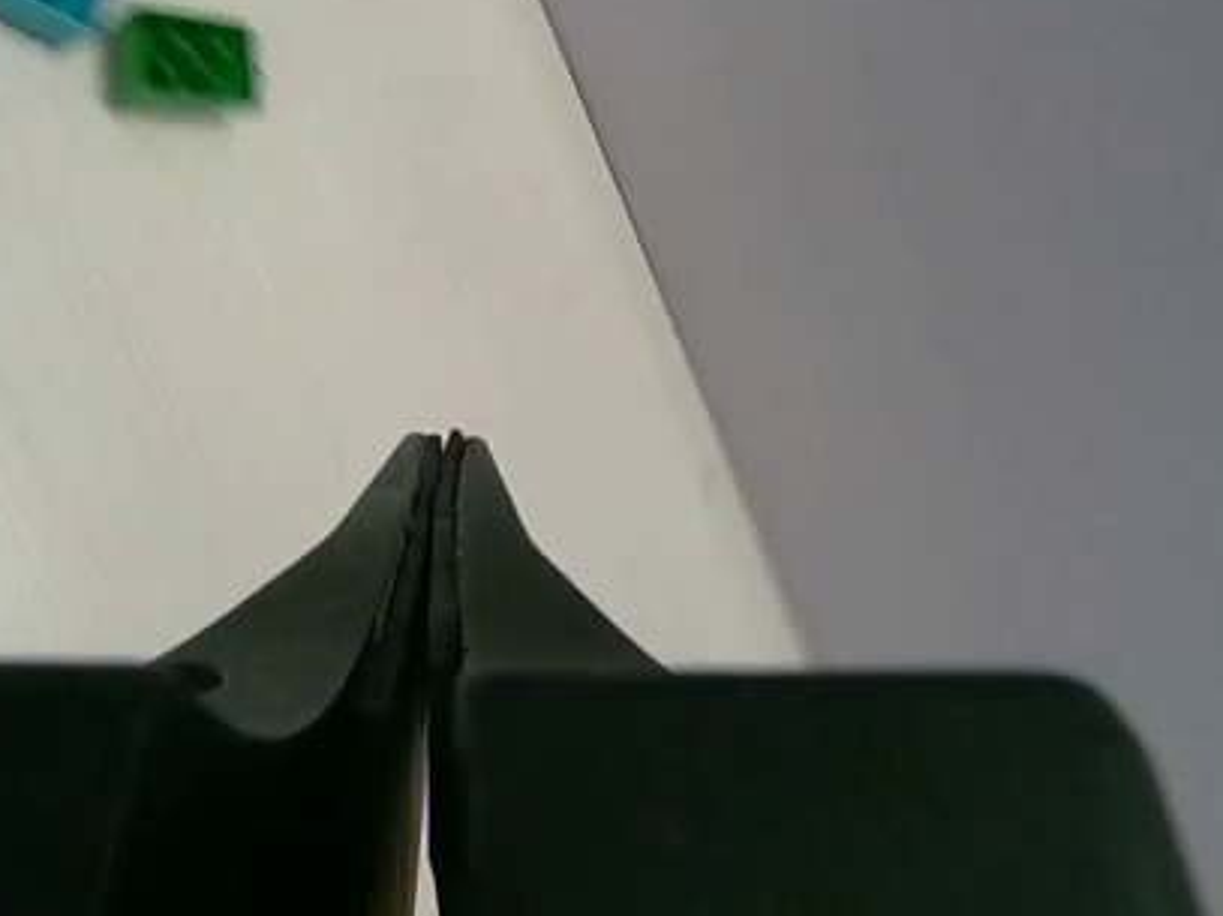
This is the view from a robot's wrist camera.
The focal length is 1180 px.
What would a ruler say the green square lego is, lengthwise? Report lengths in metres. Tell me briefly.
Roughly 0.050 m at its longest.
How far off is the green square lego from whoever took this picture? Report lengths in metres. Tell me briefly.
Around 0.407 m.
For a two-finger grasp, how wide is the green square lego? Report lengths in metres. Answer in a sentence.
I'd put it at 0.033 m.
